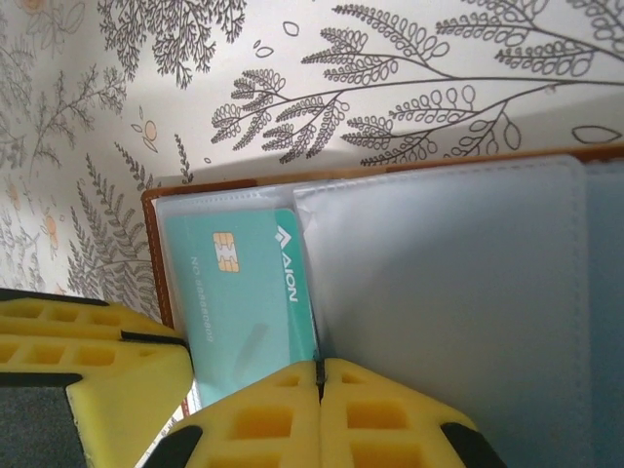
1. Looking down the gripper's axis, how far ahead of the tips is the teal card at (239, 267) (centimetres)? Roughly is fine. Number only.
2
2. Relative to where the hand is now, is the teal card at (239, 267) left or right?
left
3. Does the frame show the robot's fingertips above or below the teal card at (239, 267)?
below
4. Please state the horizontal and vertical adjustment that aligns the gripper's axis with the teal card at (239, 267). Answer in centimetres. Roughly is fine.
2 to the left; 2 up
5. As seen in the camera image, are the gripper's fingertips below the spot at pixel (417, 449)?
no
